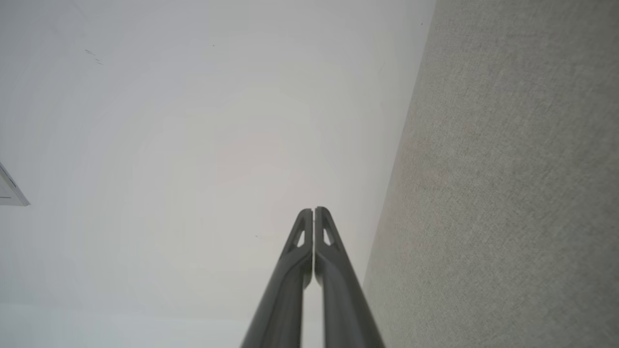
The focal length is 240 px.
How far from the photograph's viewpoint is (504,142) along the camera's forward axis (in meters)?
0.17

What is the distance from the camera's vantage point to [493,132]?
0.598ft

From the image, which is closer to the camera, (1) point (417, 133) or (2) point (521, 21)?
(2) point (521, 21)

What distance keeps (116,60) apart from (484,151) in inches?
24.54

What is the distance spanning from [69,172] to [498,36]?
0.81 m

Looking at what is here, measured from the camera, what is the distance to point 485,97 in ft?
0.63

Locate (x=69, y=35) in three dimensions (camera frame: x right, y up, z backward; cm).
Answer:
(-46.2, 26.4, -43.7)

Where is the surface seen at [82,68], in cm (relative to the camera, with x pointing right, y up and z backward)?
(-45.6, 20.7, -46.3)

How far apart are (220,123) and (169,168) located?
17.7 centimetres

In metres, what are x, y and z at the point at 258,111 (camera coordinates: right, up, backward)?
(-0.110, 0.132, -0.528)

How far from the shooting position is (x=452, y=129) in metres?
0.24

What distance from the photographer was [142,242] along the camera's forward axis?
0.66m

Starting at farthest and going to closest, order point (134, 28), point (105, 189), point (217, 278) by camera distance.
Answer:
1. point (217, 278)
2. point (105, 189)
3. point (134, 28)

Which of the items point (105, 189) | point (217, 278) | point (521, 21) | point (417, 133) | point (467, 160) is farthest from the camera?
point (217, 278)

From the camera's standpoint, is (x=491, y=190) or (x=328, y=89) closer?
(x=491, y=190)

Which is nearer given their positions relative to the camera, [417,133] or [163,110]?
[417,133]

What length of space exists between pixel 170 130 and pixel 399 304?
56.0 centimetres

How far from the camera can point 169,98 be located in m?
0.50

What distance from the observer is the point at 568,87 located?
0.417 ft

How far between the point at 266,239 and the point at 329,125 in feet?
1.16

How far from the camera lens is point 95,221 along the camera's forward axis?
0.62 m

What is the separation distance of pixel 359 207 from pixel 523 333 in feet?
1.77

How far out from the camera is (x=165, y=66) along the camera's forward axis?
474 mm
